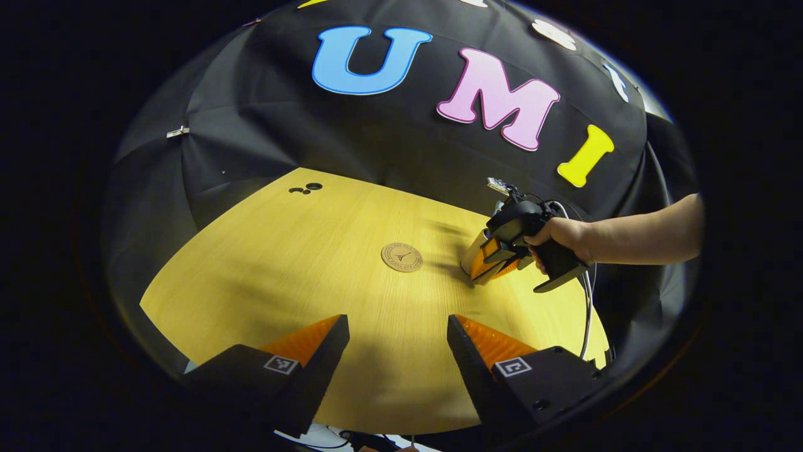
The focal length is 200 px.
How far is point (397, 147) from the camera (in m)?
0.568
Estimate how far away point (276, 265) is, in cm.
30.0
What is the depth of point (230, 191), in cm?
50.5
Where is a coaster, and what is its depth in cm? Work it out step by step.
Position in the image: (402, 257)
Edge pixels: (381, 250), (421, 264)
Size in pixels = √((421 − 381)² + (264 − 250)²) = 42 px
Physical size ≈ 9.0 cm
Distance = focal length × physical size ÷ size in pixels = 200 × 9.0 ÷ 42 = 42.9 cm
